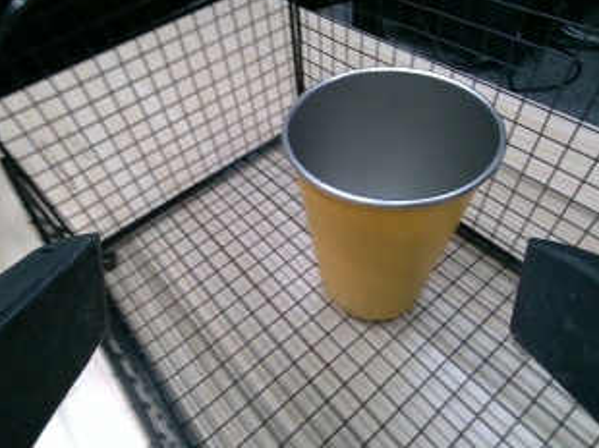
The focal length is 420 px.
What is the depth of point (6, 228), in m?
0.33
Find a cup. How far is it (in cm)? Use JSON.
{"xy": [393, 134], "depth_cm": 21.6}
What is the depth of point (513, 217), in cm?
27.3
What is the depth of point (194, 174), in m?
0.34
